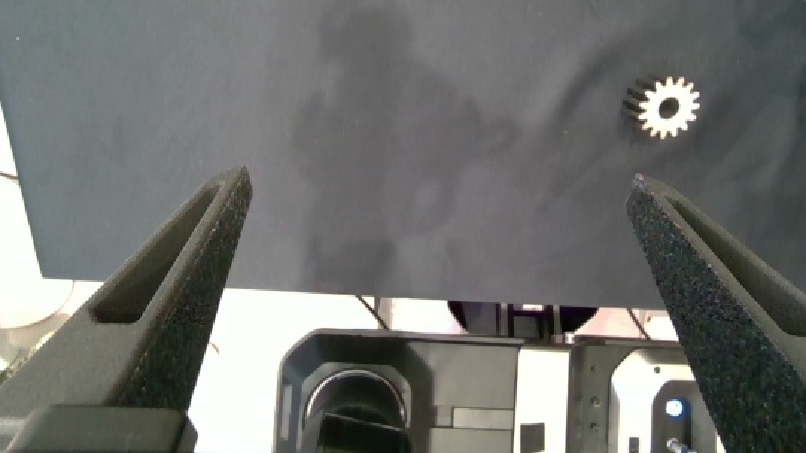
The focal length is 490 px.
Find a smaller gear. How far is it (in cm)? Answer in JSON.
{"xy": [662, 105], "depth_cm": 34.0}
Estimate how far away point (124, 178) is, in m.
0.357
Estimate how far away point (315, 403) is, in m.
0.433
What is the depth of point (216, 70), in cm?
33.3
